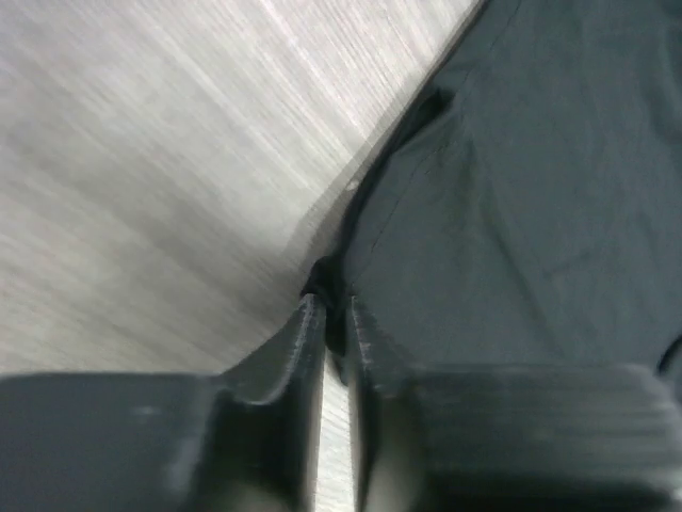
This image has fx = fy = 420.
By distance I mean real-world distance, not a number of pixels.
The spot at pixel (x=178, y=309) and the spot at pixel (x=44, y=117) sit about 59 millimeters from each other.
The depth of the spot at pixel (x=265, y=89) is 126 millimeters.
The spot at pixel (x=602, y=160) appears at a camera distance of 261 millimeters.
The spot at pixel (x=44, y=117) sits 95 millimeters from the camera.
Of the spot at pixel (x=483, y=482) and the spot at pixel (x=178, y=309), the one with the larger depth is the spot at pixel (x=178, y=309).
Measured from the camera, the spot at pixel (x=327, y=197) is 147 millimeters away.
